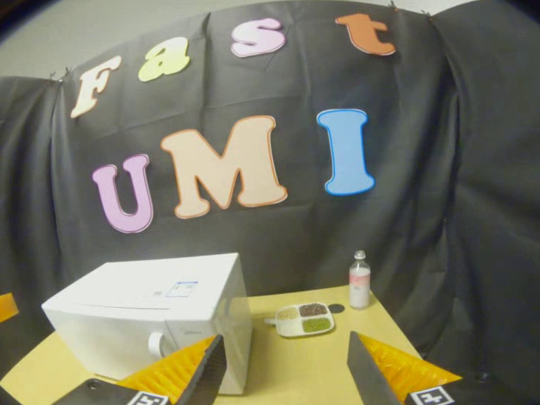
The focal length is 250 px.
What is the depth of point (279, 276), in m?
0.830
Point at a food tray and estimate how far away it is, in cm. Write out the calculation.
Position in the image: (305, 319)
Opposite edges: (274, 324), (333, 316)
Span in the image = √((333 − 274)² + (324 − 316)²) = 60 px
Physical span ≈ 16.8 cm
Distance from the camera = focal length × physical span ÷ span in the image = 250 × 16.8 ÷ 60 = 70.0 cm
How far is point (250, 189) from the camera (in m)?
0.738
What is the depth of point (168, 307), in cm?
35.4
